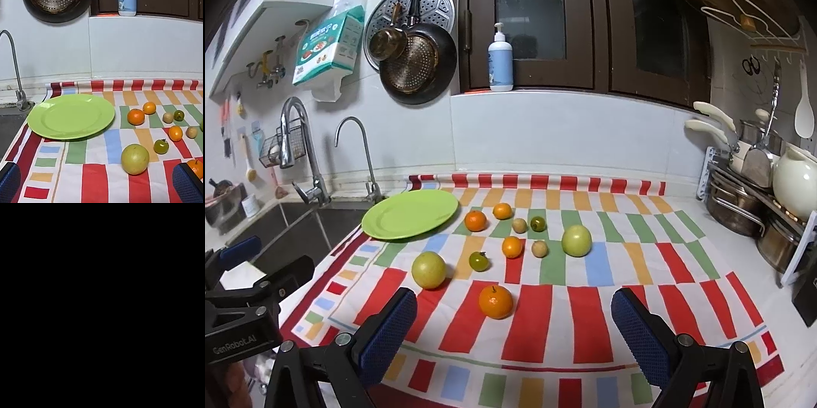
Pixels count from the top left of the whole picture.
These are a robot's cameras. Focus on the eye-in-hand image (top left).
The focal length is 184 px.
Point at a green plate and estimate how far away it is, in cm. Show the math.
Pixel: (71, 117)
Endpoints: (27, 122), (115, 111)
Span in the image = √((115 − 27)² + (122 − 111)²) = 89 px
True span ≈ 21.9 cm
Distance from the camera = focal length × true span ÷ span in the image = 184 × 21.9 ÷ 89 = 45.3 cm
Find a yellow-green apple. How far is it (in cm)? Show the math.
Pixel: (134, 159)
Endpoints: (135, 143), (135, 175)
Span in the image = 175 − 143 = 32 px
True span ≈ 5.3 cm
Distance from the camera = focal length × true span ÷ span in the image = 184 × 5.3 ÷ 32 = 30.5 cm
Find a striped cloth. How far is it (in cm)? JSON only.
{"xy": [93, 195], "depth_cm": 26.5}
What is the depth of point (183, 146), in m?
0.350
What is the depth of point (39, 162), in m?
0.331
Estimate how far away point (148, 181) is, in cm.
28.2
